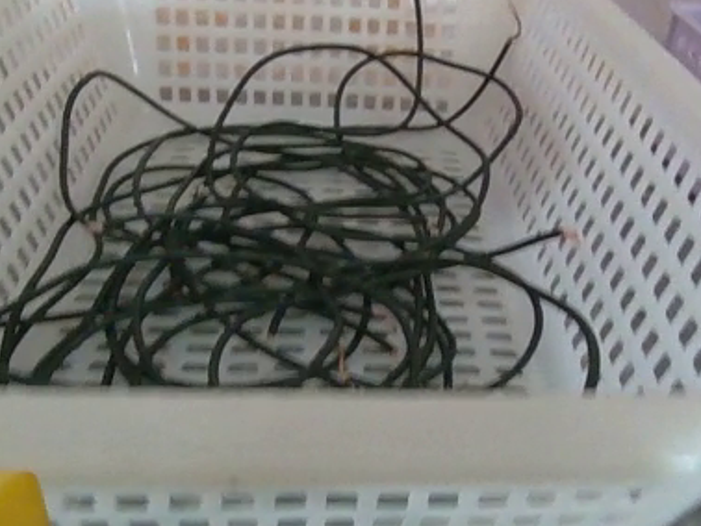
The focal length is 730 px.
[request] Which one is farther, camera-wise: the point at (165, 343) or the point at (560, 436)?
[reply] the point at (165, 343)
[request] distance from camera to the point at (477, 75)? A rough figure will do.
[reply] 400 mm
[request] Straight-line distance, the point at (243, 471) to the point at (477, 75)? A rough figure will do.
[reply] 334 mm
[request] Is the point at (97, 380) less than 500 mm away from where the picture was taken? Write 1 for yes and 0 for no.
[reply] 1
